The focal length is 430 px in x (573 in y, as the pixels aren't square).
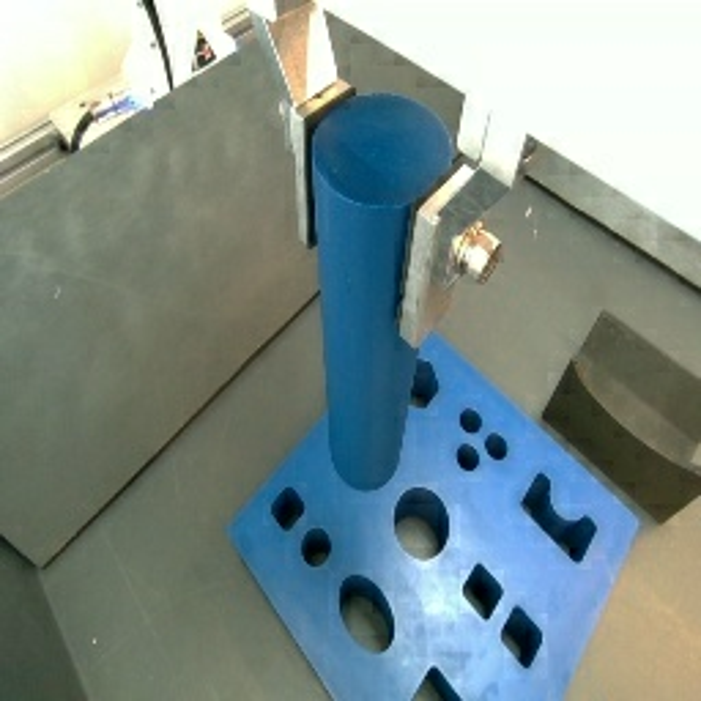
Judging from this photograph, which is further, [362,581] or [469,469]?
[469,469]

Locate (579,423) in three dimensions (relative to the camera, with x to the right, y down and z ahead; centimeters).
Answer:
(21.5, 4.7, 38.7)

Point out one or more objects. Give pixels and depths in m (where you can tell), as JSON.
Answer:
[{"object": "blue block", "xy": [612, 549], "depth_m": 0.317}, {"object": "tall blue cylinder", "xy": [365, 329]}]

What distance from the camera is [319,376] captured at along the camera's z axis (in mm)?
453

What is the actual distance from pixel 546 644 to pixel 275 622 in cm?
20.3

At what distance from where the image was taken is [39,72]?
2.238ft

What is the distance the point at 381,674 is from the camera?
28.5 centimetres

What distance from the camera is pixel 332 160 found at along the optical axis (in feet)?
0.397

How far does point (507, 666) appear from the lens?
28.5 cm

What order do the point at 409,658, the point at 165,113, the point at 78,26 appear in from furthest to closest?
1. the point at 78,26
2. the point at 165,113
3. the point at 409,658

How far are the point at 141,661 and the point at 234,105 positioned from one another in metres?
0.387

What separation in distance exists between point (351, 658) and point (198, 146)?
363 millimetres

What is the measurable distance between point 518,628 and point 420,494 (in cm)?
10.1

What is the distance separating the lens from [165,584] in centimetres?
36.3

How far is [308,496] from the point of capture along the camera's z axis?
0.342 m

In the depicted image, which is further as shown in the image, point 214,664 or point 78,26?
point 78,26

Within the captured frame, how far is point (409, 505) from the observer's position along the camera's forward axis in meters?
0.364

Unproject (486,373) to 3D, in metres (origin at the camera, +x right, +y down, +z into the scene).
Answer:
(0.150, 0.016, 0.448)
